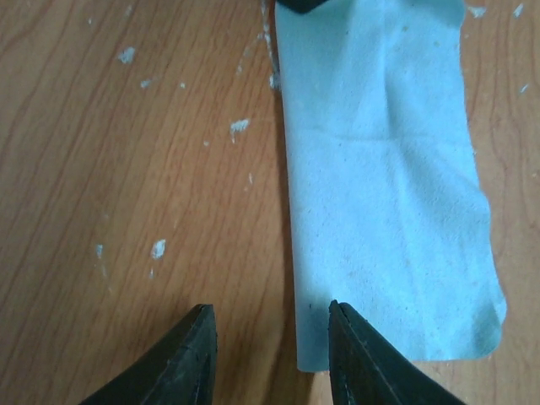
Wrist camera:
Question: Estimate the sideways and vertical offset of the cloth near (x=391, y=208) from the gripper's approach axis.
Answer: Right by 4.0 cm, up by 2.3 cm.

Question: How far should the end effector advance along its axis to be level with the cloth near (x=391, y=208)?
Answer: About 2.9 cm.

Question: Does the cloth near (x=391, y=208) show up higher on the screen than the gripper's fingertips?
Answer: Yes.

